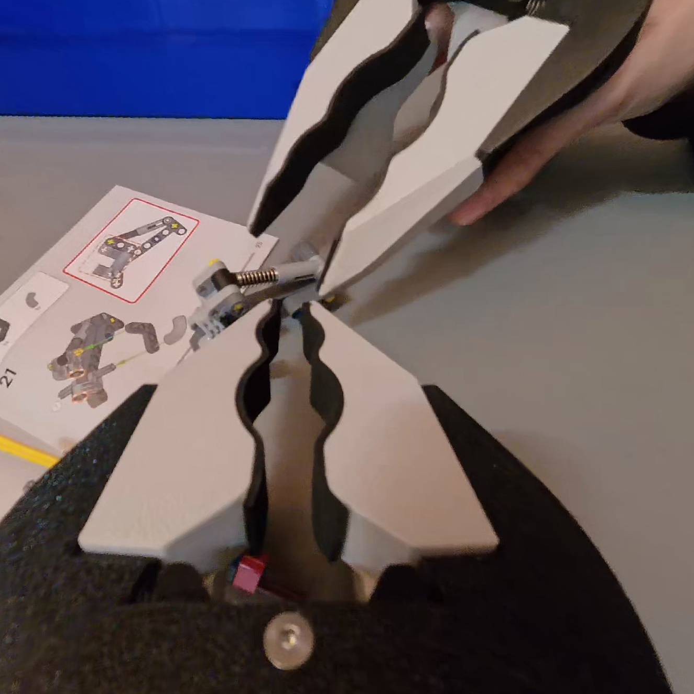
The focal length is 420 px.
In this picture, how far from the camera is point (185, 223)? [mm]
It's roughly 215 millimetres from the lens.
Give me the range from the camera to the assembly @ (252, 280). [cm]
16.2 centimetres from the camera.
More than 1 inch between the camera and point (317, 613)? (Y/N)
Y.
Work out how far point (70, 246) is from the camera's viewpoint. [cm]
Point (70, 246) sits about 20.3 centimetres away.
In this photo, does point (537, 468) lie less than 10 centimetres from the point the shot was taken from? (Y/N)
N.
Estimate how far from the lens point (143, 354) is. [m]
I'd estimate 0.175 metres.
